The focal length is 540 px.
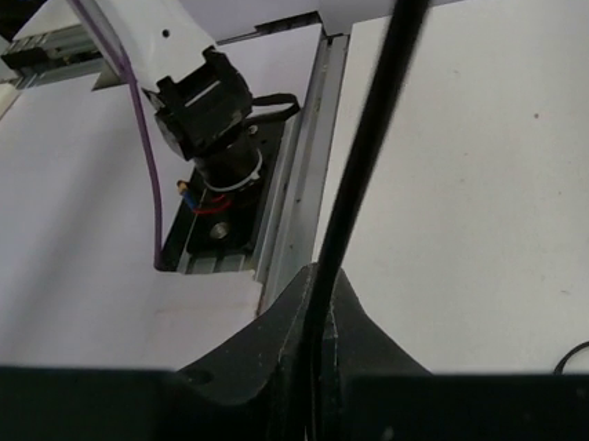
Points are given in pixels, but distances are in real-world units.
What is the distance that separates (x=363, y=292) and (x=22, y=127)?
2.214 feet

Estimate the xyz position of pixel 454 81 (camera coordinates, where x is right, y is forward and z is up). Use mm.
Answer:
(176, 578, 152)

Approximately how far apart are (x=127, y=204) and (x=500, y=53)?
1.495 ft

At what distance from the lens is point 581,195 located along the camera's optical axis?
1.385 feet

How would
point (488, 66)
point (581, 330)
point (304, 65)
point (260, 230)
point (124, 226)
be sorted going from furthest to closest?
point (304, 65) > point (124, 226) > point (488, 66) > point (260, 230) > point (581, 330)

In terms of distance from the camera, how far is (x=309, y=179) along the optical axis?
56.1cm

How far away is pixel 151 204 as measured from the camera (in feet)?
2.044

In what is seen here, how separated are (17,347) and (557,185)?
52.3 cm

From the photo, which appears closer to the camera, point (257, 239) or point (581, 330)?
point (581, 330)

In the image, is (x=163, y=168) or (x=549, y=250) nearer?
(x=549, y=250)

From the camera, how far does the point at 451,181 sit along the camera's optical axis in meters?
0.483

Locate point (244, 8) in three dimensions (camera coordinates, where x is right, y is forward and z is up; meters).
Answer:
(-0.070, 0.784, 0.305)

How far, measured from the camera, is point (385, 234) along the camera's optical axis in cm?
47.0

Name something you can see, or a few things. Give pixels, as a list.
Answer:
- cable (386, 87)

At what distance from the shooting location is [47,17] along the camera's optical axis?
106.7 centimetres

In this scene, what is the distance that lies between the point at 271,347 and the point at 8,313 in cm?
57.9

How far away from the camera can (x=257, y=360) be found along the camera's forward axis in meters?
0.083

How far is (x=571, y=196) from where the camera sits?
42.4 cm
